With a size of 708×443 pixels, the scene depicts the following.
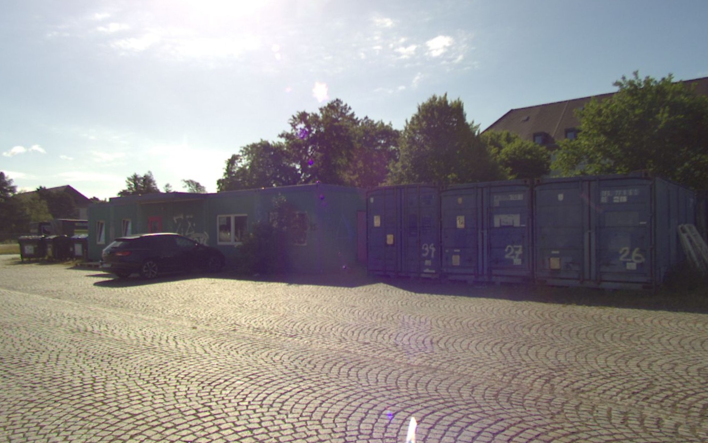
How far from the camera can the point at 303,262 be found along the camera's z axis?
18163 millimetres

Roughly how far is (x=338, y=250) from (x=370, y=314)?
9.22 metres

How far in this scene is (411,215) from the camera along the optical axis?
15.2 meters

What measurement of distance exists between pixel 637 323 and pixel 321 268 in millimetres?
11089

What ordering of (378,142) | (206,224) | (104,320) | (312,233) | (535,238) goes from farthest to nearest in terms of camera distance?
(378,142) → (206,224) → (312,233) → (535,238) → (104,320)

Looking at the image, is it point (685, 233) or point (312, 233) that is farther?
point (312, 233)

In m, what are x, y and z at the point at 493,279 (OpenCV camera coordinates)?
(3.52, 1.44, 13.63)

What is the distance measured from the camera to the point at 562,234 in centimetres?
1265

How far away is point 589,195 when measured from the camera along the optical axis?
1227cm

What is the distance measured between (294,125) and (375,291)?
39006mm

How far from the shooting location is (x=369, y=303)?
1059 centimetres

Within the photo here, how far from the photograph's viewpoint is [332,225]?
1842 centimetres

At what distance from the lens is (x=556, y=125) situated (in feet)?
238

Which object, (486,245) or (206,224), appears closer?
(486,245)

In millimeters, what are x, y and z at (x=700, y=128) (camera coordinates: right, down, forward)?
(16467, -4278, 26205)

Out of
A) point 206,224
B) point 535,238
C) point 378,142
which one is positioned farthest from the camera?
point 378,142

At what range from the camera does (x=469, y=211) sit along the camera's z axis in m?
14.1

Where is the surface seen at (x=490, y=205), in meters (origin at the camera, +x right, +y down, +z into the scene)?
(3.44, -0.39, 13.71)

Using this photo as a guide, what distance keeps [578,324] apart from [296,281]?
891cm

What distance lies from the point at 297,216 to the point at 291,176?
28.7m

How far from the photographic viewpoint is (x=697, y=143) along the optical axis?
96.0 feet

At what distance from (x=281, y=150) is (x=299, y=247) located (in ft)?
110
